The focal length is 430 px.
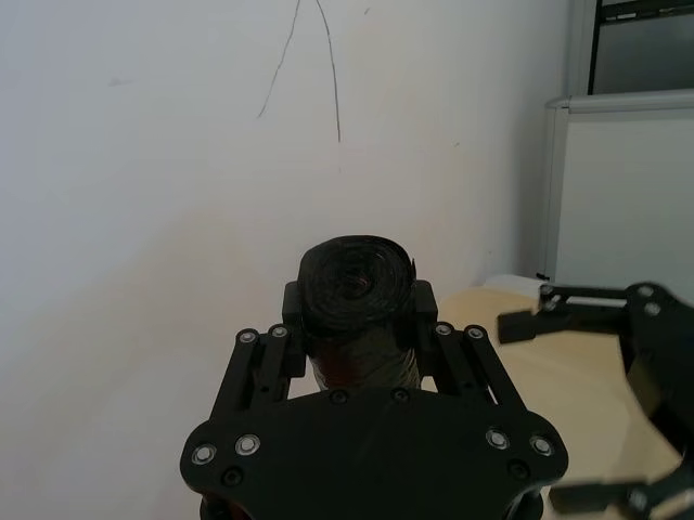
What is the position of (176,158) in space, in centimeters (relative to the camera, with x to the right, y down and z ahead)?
(-9.4, -5.7, 23.5)

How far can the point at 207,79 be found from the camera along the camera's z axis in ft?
0.780

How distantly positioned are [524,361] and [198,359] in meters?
0.362

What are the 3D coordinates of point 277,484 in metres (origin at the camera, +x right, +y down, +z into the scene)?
(-0.015, 0.048, 0.091)

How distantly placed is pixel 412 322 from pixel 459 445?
66 mm

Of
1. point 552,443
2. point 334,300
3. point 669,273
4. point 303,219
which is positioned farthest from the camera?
point 669,273

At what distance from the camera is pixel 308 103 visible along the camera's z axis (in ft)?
0.983

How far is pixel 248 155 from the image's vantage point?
0.889ft

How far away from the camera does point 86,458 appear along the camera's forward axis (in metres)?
0.229

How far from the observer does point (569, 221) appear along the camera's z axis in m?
0.713

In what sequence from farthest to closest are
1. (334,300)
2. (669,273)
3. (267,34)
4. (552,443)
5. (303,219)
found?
(669,273) → (303,219) → (267,34) → (334,300) → (552,443)

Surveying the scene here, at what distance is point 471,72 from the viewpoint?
473 millimetres

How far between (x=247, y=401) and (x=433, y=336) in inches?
2.69

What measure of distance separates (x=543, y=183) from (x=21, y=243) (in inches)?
29.01

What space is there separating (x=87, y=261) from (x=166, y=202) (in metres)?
0.051

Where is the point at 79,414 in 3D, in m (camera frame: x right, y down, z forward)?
(-0.140, 0.080, 0.222)

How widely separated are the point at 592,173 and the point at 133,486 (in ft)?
2.336

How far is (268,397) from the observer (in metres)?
0.136

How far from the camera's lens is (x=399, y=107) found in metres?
0.382

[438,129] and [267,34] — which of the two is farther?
[438,129]

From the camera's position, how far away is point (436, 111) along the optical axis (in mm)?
433

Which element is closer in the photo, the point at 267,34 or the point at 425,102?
the point at 267,34

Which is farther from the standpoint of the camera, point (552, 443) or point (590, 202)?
point (590, 202)
